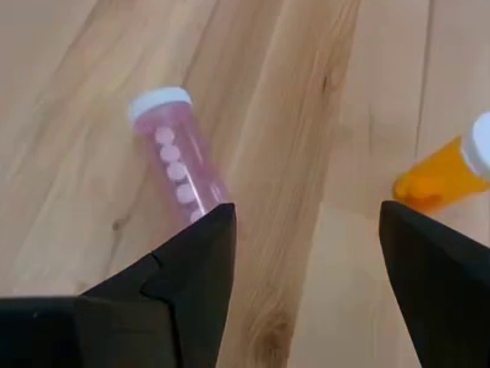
Input: which way do i move the gripper sideways to line up with the pink bottle?
Output: Left
Input: If the gripper were moved 20 cm forward, would its fingertips pass beyond the pink bottle?
Output: Yes
